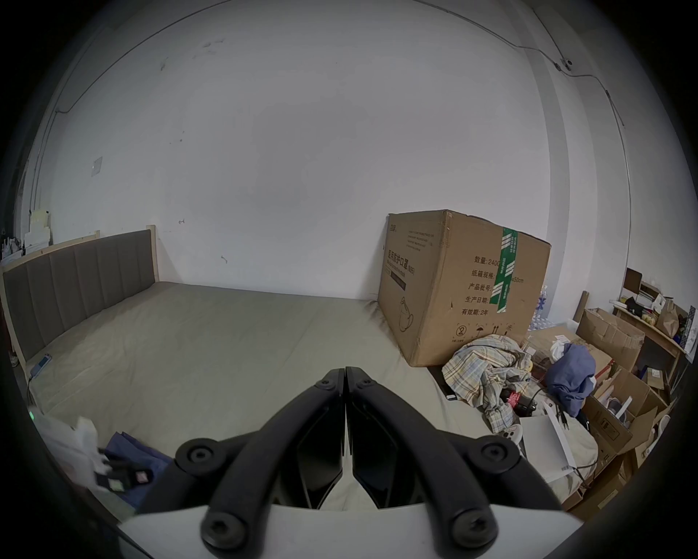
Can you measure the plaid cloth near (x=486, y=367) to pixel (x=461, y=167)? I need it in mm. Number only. 1112
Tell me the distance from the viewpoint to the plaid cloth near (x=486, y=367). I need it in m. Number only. 0.477
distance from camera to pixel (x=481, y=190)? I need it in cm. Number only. 106.0
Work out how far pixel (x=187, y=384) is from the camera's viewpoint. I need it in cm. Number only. 38.5
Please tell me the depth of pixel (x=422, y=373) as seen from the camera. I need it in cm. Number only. 58.3
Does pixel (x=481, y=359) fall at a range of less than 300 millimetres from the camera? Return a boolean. false
